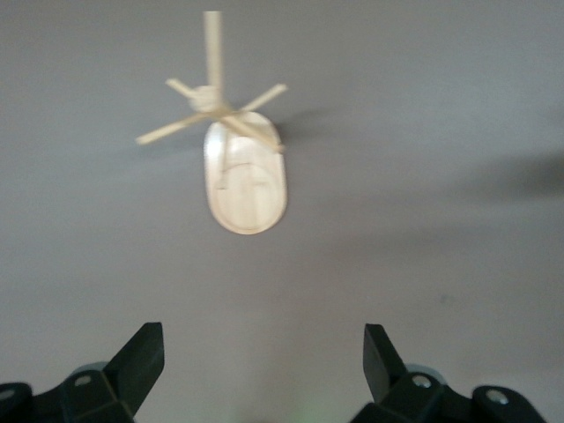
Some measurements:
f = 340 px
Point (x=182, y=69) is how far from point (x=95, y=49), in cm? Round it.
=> 15 cm
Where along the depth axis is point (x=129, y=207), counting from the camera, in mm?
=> 623 mm
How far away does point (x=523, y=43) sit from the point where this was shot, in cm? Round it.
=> 59 cm
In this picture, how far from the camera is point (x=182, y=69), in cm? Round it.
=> 59 cm
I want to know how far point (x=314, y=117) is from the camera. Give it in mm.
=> 607 mm
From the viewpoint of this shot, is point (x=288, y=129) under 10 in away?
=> nope
